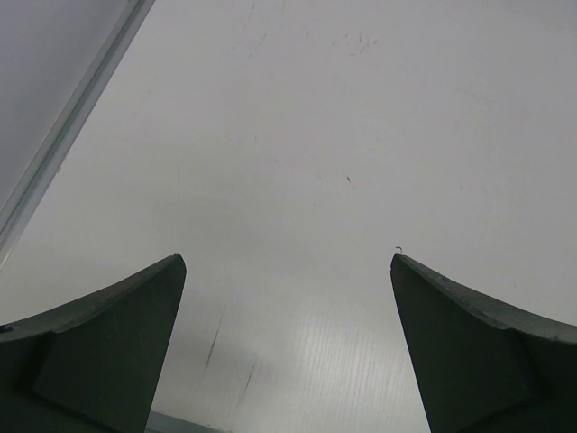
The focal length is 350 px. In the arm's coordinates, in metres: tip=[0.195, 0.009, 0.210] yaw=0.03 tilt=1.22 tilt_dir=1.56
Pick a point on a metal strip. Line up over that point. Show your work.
Metal strip: at (19, 209)
Where the gripper would land: (260, 314)
Gap right in the image ≈ -0.260 m
Gap up in the image ≈ 0.111 m
Image right, in the arm's axes = (cos(yaw), sin(yaw)) = (cos(0.03), sin(0.03)) = (1.000, 0.030)
Image up, in the arm's axes = (-sin(yaw), cos(yaw)) = (-0.030, 1.000)
Move = gap right × image right + gap up × image up = -0.260 × (1.000, 0.030) + 0.111 × (-0.030, 1.000) = (-0.263, 0.103) m
New position = tip + move = (0.195, 0.009) + (-0.263, 0.103) = (-0.068, 0.112) m
Distance to move = √((-0.263)² + 0.103²) = 0.282 m
Already lined up (within 0.02 m)? 0.282 ≥ 0.02, so no
